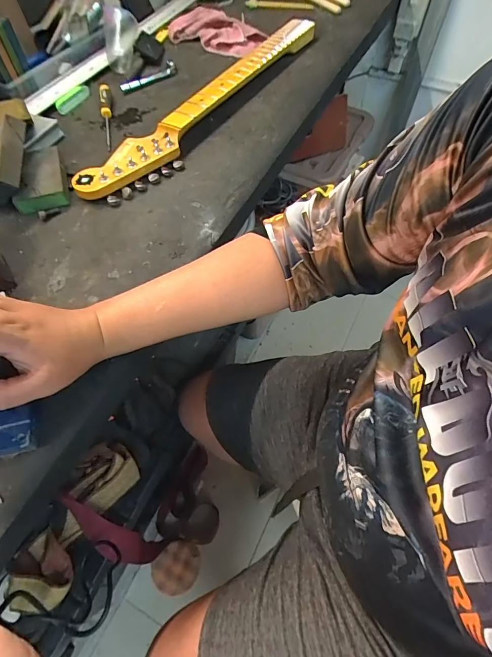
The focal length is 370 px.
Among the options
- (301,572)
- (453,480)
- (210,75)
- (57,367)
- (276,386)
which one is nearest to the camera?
(453,480)

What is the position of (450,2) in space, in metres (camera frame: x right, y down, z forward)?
(0.565, -0.901, 1.017)

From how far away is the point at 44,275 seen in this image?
47.3 cm

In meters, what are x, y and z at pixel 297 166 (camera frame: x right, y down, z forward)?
(0.162, -0.507, 1.150)

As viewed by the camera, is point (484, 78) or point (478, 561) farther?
point (484, 78)

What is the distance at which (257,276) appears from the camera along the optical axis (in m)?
0.393

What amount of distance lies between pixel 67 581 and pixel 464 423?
2.110 ft

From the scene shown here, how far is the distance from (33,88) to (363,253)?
67.8cm

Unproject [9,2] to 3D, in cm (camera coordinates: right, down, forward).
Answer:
(-40.0, -55.1, 62.2)

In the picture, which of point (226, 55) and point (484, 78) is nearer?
point (484, 78)

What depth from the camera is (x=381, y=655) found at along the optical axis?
0.382 meters

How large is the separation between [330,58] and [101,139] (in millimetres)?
498

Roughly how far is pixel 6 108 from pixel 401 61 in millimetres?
1141

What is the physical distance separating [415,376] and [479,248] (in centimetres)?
11.0

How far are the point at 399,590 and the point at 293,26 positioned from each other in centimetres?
104.5

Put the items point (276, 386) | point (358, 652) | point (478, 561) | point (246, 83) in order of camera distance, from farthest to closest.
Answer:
point (246, 83), point (276, 386), point (358, 652), point (478, 561)

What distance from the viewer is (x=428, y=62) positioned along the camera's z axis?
43.76 inches

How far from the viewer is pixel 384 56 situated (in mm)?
1157

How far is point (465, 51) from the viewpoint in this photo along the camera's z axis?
3.484 feet

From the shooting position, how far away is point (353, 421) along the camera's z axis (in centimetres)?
38.3

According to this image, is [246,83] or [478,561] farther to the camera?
[246,83]

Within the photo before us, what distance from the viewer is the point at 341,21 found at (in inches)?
33.98

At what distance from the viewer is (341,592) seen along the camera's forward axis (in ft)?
1.380
